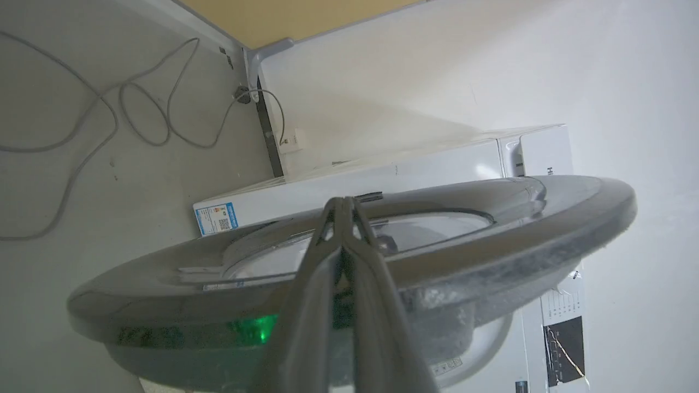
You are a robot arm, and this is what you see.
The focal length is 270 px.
In the comparison between the spot at (404, 178) and the spot at (319, 65), the closer to the camera is the spot at (404, 178).
In camera coordinates, the spot at (510, 102) has a depth of 96.1 cm.
The spot at (76, 131) is at a depth of 46.6 cm.
The distance between the camera and the spot at (338, 66) comes out to 107.5 cm.
Of the spot at (459, 133) and the spot at (471, 167), the one with the larger depth is the spot at (459, 133).
The estimated distance from the spot at (510, 102) to the spot at (319, 65) is 74.7 cm.
